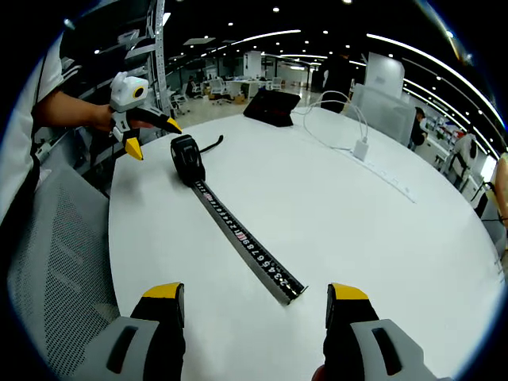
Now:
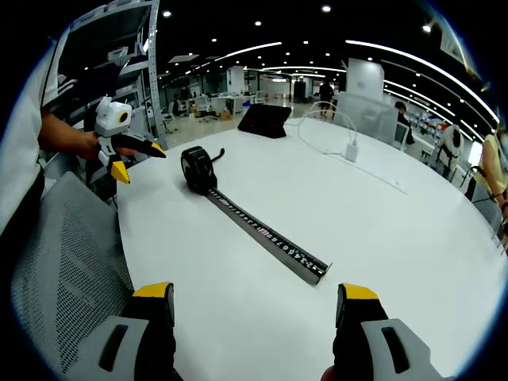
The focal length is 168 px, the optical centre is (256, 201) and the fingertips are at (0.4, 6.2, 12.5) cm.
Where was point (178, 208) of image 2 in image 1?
[164, 200]
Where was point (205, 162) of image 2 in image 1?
[191, 153]
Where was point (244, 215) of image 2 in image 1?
[225, 214]
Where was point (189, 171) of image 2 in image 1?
[176, 161]
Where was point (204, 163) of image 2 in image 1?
[190, 154]
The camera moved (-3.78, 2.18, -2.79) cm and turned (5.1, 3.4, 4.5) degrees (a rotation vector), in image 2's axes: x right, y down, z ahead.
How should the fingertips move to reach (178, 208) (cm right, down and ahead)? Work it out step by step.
In image 1: (164, 200)
Lens distortion: too large to triangulate
Estimated depth ≈ 28.9 cm
Right of the camera ≈ -14.5 cm
Down from the camera ≈ 1.2 cm
From the fingertips = (right, down, depth) − fingertips = (-14.5, 1.2, 28.9) − (0.4, 6.2, 12.5) = (-14.9, -5.0, 16.4) cm
Between the fingers? no
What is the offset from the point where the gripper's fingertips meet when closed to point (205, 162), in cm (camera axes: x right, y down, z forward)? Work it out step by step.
In image 1: (191, 153)
Lens distortion: too large to triangulate
Estimated depth ≈ 29.8 cm
Right of the camera ≈ -9.5 cm
Down from the camera ≈ -7.4 cm
From the fingertips = (right, down, depth) − fingertips = (-9.5, -7.4, 29.8) − (0.4, 6.2, 12.5) = (-9.9, -13.6, 17.3) cm
Between the fingers? no
